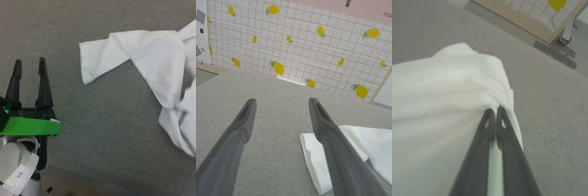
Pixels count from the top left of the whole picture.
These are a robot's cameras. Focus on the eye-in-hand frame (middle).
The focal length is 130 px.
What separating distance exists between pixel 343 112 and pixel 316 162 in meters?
0.19

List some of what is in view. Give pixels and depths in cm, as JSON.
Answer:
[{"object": "lemon-patterned panel", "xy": [310, 43], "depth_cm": 84.9}]

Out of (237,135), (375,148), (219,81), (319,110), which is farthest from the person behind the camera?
(219,81)

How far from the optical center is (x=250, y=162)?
0.643 feet

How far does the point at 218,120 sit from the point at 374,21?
0.90 metres

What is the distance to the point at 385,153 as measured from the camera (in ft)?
0.82

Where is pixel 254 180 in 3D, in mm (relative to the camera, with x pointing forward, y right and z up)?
(179, -54, -114)

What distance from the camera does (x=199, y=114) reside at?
0.818 ft

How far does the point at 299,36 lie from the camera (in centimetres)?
83.4

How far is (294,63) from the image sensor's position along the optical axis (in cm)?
92.3

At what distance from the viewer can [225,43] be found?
2.999 feet

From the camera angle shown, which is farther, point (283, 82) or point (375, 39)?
point (375, 39)

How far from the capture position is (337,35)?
80.8cm

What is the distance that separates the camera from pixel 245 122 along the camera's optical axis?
0.08 m

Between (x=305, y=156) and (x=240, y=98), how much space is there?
204mm

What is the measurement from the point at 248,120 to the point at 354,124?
30.0 cm

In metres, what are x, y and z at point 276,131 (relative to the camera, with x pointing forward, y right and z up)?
(0.257, -0.034, -0.064)

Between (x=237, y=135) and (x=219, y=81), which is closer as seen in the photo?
(x=237, y=135)
